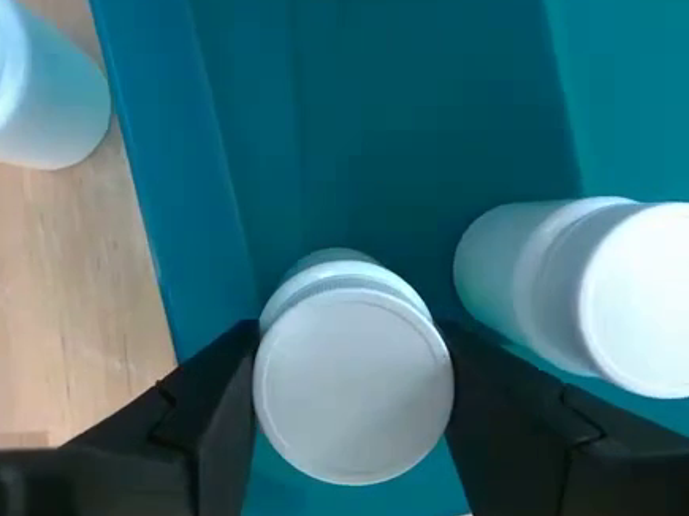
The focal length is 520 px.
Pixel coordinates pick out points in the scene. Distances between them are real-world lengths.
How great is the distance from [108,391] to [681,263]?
0.509 feet

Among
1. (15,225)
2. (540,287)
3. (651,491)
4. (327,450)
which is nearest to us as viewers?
(651,491)

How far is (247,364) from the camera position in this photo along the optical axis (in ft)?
0.28

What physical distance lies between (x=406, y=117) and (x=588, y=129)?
56 mm

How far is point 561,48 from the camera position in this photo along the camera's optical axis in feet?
0.53

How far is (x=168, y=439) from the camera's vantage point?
59 millimetres

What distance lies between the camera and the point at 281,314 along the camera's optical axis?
0.279 feet

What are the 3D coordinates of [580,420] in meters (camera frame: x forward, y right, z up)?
(0.066, 0.029, -0.020)

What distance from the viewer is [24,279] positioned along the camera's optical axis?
156mm

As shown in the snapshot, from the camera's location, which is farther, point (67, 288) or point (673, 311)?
point (67, 288)

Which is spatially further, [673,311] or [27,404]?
[27,404]

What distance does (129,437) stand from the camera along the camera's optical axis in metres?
0.06

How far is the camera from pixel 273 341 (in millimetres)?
83

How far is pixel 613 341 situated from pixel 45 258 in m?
0.16

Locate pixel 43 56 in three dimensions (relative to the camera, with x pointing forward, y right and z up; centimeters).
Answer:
(11.6, -7.1, 4.7)

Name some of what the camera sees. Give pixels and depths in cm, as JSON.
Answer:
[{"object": "teal-blue rectangular plastic basket", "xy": [327, 121], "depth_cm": 16.0}, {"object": "small white cylindrical pill bottle", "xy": [355, 385], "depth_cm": 8.3}]

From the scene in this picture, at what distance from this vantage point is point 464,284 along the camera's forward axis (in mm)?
152

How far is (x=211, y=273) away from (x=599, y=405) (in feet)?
0.38
